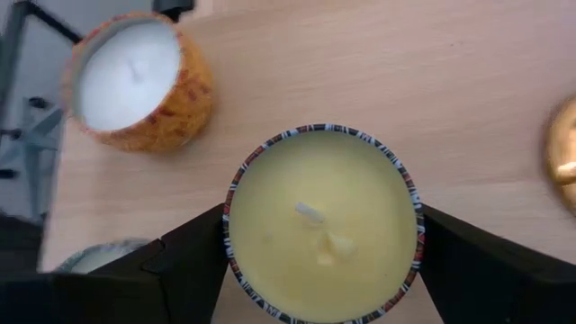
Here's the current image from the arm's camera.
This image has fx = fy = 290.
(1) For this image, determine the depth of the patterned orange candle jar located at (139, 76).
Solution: 11.8 cm
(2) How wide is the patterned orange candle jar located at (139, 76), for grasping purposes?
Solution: 5.5 cm
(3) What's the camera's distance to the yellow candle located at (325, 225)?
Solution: 8.5 cm
